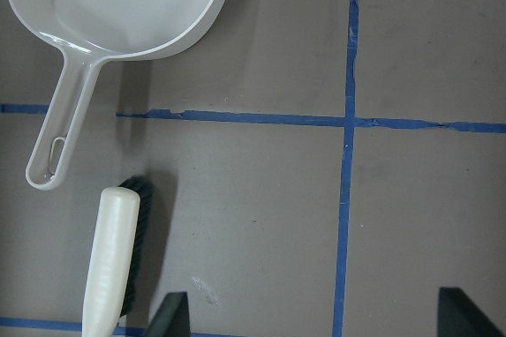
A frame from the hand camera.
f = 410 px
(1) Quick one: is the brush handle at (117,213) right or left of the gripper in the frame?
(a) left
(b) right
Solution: a
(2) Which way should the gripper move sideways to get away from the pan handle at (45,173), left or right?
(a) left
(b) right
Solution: b
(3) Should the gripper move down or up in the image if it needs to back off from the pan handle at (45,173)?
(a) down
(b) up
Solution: a
